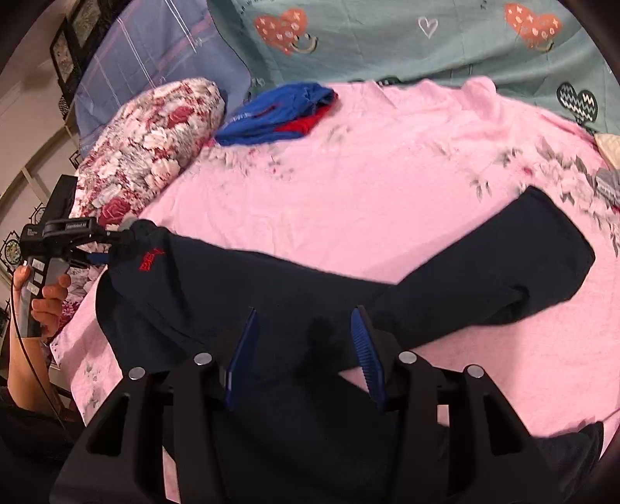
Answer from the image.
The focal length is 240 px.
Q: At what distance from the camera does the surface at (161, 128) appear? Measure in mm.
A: 431 millimetres
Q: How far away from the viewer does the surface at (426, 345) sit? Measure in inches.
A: 6.1 inches
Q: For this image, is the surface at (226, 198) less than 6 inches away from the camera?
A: no
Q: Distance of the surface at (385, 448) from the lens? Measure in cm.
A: 11.2 centimetres
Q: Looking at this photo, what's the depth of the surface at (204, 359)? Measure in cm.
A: 7.2 centimetres
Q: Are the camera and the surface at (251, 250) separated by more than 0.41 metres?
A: no
